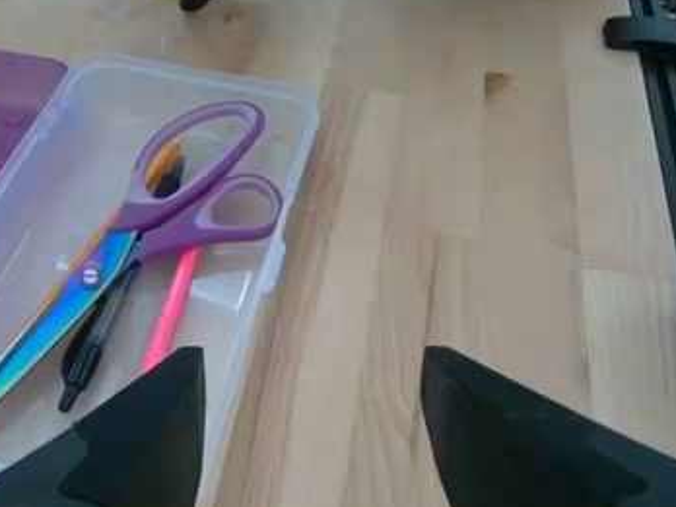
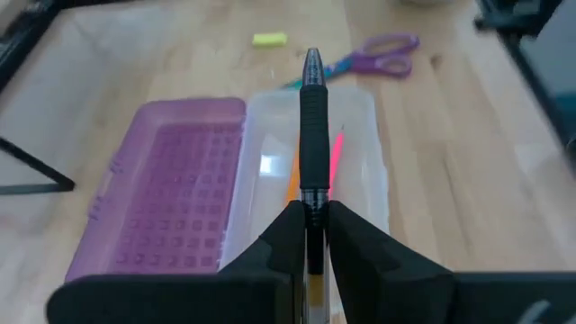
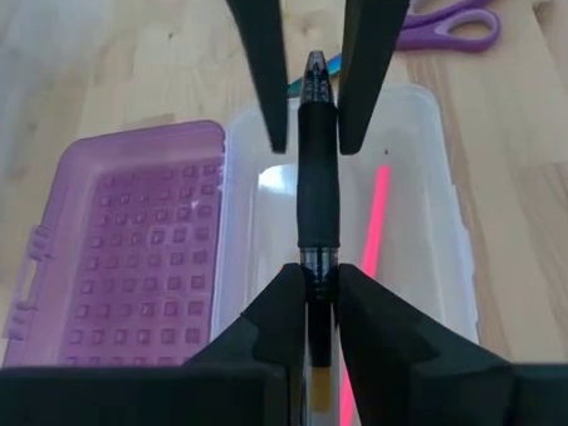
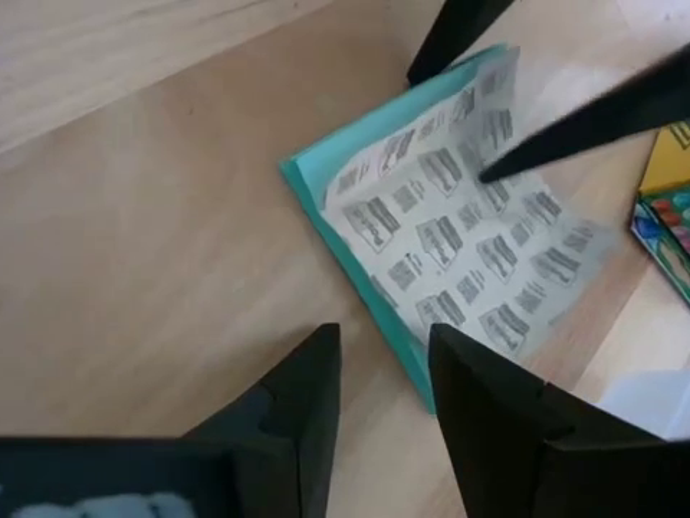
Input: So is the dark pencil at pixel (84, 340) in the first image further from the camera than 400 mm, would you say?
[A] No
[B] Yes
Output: A
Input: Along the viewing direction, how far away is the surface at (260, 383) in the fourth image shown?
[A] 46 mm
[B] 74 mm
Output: B
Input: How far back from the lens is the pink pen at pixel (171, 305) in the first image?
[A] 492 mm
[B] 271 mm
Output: B
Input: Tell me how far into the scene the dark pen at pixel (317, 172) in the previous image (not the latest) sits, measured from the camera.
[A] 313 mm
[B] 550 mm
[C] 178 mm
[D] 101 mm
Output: D
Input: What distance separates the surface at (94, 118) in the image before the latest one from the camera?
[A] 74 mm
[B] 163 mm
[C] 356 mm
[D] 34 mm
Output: C
